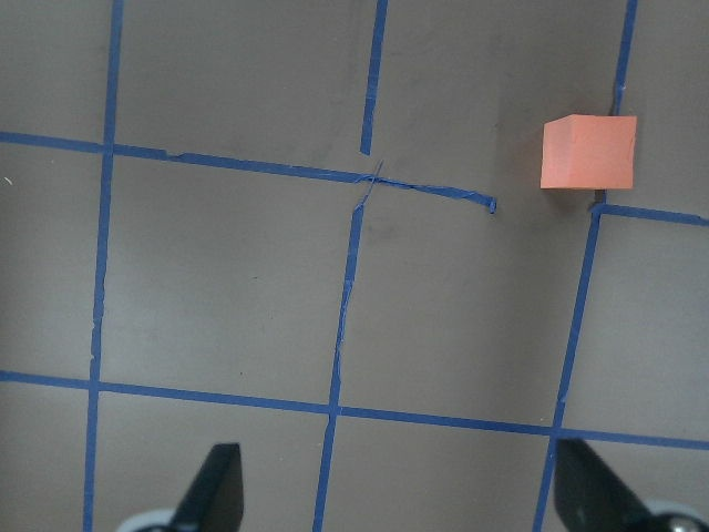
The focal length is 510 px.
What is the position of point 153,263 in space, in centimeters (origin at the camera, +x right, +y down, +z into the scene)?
(-19.8, -0.5, 50.2)

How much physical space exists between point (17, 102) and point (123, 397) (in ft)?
0.984

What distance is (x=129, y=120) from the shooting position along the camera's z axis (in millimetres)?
483

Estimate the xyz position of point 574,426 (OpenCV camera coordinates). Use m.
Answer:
(0.230, 0.166, 0.540)

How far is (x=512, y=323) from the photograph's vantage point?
0.523m

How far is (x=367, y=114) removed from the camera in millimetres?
490

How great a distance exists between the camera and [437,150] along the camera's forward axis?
0.497 metres

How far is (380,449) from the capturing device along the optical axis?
1.760 ft

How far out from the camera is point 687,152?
1.658 ft

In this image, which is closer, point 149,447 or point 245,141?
point 245,141

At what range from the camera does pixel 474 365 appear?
0.527m

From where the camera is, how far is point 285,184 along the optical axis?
49.6cm

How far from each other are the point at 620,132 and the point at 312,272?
0.304 metres

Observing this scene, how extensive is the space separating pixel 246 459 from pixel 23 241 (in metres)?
0.308

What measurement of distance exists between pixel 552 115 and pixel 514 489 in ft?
1.269

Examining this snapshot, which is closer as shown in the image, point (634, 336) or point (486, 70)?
point (486, 70)

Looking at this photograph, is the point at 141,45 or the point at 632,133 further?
the point at 141,45

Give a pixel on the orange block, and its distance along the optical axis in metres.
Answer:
(589, 152), 0.443 metres
